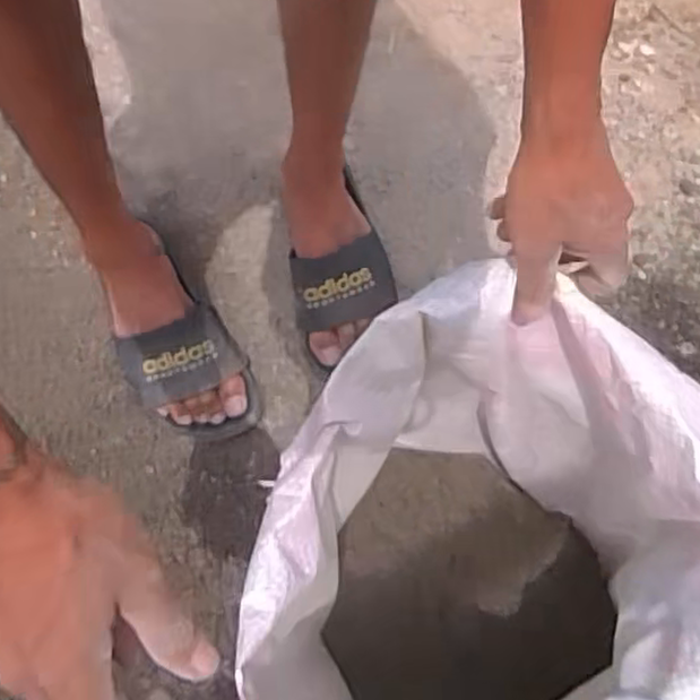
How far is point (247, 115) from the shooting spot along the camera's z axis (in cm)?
88.1

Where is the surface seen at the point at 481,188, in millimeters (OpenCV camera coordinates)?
(148, -183, 863)

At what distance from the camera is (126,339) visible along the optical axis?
2.522ft

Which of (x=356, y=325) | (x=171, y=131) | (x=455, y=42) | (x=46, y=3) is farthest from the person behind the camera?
(x=455, y=42)

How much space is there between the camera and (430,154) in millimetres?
869

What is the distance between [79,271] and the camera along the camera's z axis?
833mm

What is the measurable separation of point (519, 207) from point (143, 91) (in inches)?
23.02

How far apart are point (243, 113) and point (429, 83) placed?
0.223 metres

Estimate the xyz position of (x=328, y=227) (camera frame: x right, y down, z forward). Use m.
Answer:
(-0.020, -0.116, 0.734)

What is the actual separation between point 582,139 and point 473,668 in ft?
1.496

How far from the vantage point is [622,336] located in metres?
0.448

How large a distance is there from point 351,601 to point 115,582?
39.5 cm

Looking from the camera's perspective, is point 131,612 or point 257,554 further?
point 257,554

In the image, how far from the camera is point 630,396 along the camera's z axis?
0.448 metres

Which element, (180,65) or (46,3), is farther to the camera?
(180,65)

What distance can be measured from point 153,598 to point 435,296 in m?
0.219

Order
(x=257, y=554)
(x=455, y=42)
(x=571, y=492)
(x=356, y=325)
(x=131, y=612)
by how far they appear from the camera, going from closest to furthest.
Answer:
(x=131, y=612) → (x=257, y=554) → (x=571, y=492) → (x=356, y=325) → (x=455, y=42)

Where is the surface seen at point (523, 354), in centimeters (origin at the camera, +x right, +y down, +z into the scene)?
(12.0, 0.3, 53.3)

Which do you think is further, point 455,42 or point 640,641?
point 455,42

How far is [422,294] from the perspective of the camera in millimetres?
458

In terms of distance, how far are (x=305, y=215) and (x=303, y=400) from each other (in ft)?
0.635

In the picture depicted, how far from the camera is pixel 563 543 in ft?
2.290

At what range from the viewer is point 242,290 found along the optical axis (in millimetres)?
827
